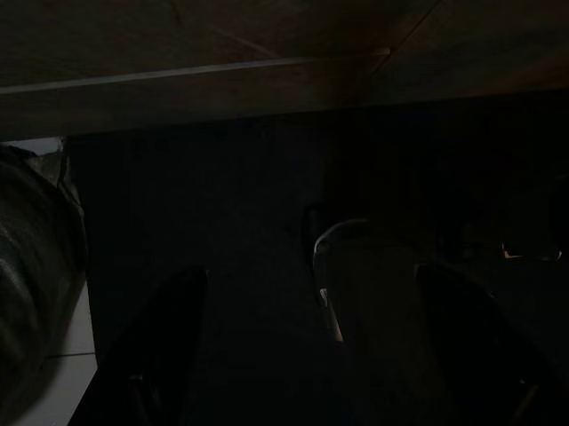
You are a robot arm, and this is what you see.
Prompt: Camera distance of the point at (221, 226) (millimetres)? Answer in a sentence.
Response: In camera coordinates, the point at (221, 226) has a depth of 674 mm.

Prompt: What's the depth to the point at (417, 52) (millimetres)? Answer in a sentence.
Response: The depth of the point at (417, 52) is 293 mm.

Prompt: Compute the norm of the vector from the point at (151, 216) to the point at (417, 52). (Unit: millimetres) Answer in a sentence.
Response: As the crow flies, the point at (151, 216) to the point at (417, 52) is 548 mm.

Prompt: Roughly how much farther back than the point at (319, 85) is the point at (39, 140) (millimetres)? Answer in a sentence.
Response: Measured from the camera, the point at (39, 140) sits behind the point at (319, 85) by 292 mm.

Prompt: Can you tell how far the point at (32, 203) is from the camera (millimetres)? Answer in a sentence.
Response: In camera coordinates, the point at (32, 203) has a depth of 608 mm.

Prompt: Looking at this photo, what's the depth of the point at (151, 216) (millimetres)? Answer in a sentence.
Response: From where the picture was taken, the point at (151, 216) is about 681 mm away.

